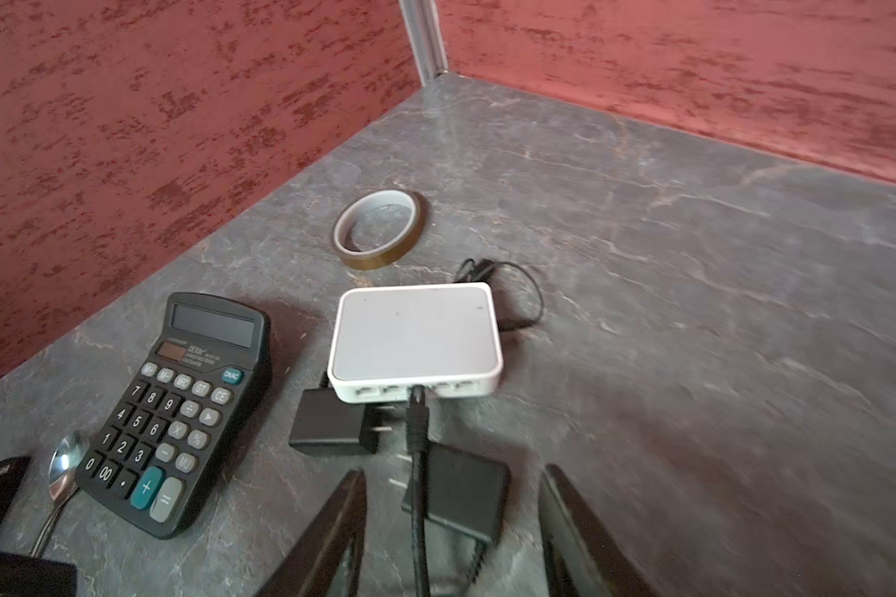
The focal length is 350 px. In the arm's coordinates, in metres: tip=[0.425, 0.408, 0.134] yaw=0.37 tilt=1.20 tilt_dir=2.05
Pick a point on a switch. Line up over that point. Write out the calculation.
Switch: pixel (414, 341)
Going straight down, the gripper lands at: (501, 543)
Error right in the picture: about -0.041 m
Error up in the picture: about 0.099 m
Picture right, in the arm's axes = (cos(yaw), sin(yaw)) = (cos(0.37), sin(0.37)) = (0.932, 0.362)
Picture up, in the arm's axes = (-sin(yaw), cos(yaw)) = (-0.362, 0.932)
Move = error right * picture right + error up * picture up = -0.041 * (0.932, 0.362) + 0.099 * (-0.362, 0.932) = (-0.074, 0.077) m
Target = tip + move = (0.425, 0.408) + (-0.074, 0.077) = (0.351, 0.485) m
Length of the move = sqrt((-0.074)^2 + 0.077^2) = 0.107 m
Lined up to begin with (within 0.02 m)? 0.107 >= 0.02, so no
